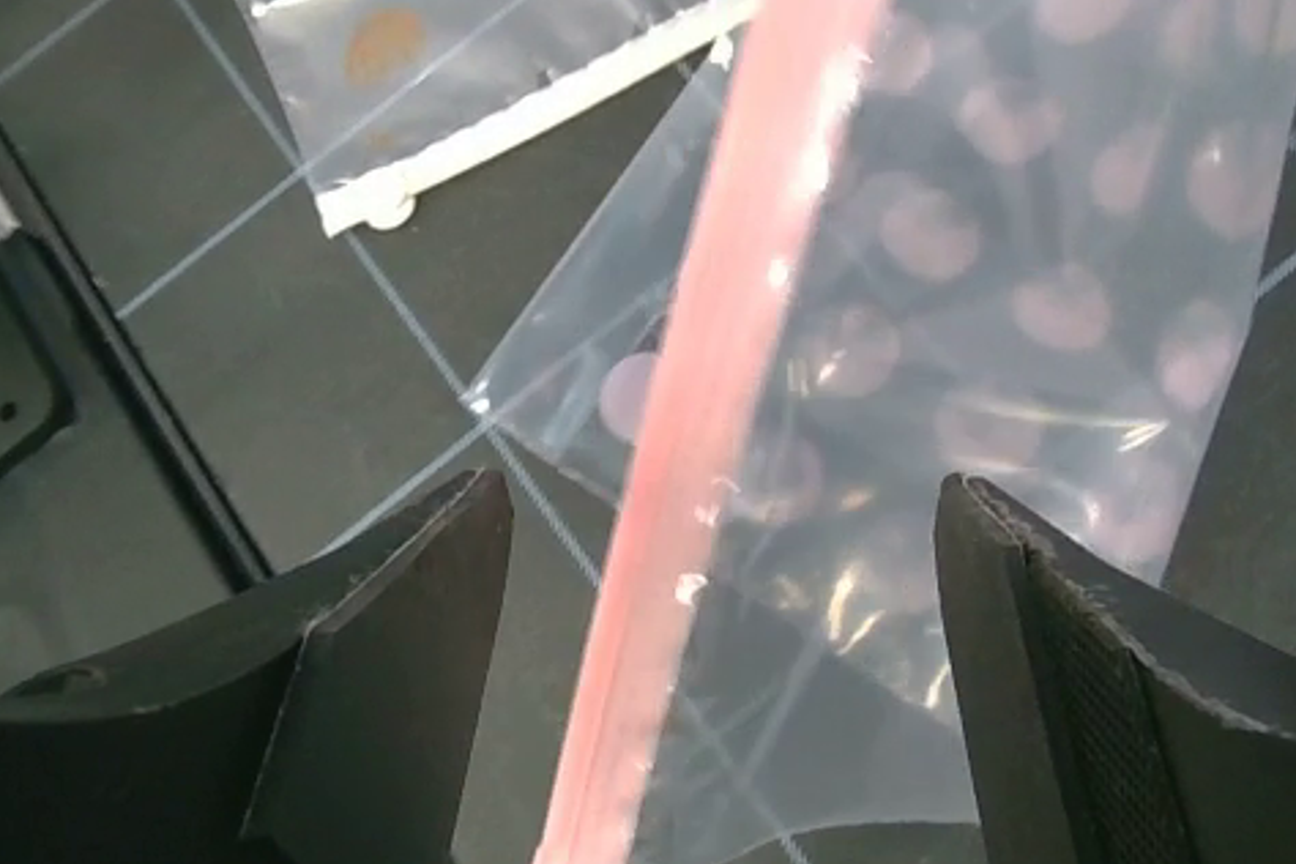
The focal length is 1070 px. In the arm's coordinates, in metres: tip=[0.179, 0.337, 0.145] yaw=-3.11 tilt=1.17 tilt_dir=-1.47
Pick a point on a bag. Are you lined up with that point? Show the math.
Bag: at (941, 231)
Going straight down, the gripper lands at: (718, 509)
Error right in the picture ≈ 0.037 m
Error up in the picture ≈ 0.094 m
Picture right, in the arm's axes = (cos(yaw), sin(yaw)) = (cos(-3.11), sin(-3.11)) = (-1.000, -0.032)
Picture up, in the arm's axes = (-sin(yaw), cos(yaw)) = (0.032, -1.000)
Move = error right × picture right + error up × picture up = 0.037 × (-1.000, -0.032) + 0.094 × (0.032, -1.000) = (-0.034, -0.095) m
Target = tip + move = (0.179, 0.337) + (-0.034, -0.095) = (0.145, 0.242) m
Length of the move = √((-0.034)² + (-0.095)²) = 0.101 m
Lined up (within 0.02 m)? 0.101 ≥ 0.02, so no
